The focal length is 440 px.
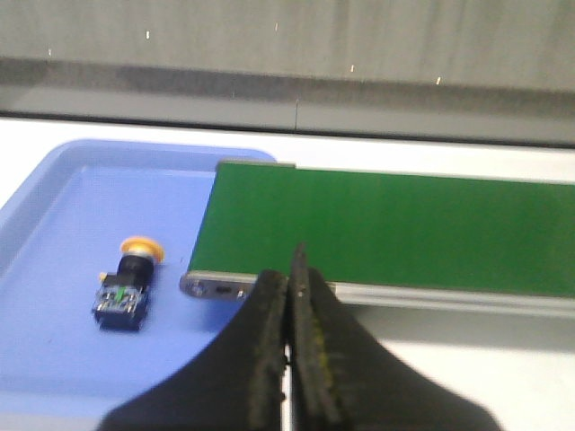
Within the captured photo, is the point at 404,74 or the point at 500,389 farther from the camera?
the point at 404,74

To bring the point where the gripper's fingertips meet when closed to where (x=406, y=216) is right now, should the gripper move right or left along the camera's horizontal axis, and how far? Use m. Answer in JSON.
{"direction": "right", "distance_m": 0.104}

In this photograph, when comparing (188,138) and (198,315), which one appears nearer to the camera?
(198,315)

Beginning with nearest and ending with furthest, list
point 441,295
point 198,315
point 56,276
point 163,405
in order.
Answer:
point 163,405 → point 441,295 → point 198,315 → point 56,276

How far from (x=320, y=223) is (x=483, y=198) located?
158 mm

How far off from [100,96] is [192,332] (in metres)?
0.376

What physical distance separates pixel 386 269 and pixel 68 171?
380mm

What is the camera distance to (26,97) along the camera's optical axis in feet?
1.957

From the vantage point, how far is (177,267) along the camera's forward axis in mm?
417

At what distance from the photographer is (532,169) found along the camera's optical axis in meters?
0.587

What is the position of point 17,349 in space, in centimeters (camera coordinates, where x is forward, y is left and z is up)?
(34.4, 20.8, -11.7)

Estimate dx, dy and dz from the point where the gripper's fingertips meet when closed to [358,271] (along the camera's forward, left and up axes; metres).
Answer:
(0.218, -0.054, -0.023)

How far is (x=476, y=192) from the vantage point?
16.42 inches

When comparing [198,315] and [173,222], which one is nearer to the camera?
[198,315]

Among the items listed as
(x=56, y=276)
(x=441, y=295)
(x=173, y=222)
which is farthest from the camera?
(x=173, y=222)

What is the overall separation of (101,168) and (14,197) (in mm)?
104

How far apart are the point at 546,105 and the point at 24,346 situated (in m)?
0.630

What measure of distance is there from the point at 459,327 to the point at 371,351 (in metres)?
0.354

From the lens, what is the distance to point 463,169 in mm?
579

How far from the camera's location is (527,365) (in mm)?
361

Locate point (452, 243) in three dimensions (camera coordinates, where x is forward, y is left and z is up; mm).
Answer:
(362, -134, -38)

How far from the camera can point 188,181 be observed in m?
0.516

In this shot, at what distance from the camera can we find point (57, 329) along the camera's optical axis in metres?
0.360

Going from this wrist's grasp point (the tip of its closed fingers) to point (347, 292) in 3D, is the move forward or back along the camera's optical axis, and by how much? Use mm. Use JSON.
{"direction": "forward", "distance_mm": 210}

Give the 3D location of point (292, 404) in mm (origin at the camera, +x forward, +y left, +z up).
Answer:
(86, -1, -40)

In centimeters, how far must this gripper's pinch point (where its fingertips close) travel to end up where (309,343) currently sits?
4.1

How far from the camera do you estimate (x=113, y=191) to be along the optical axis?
498mm
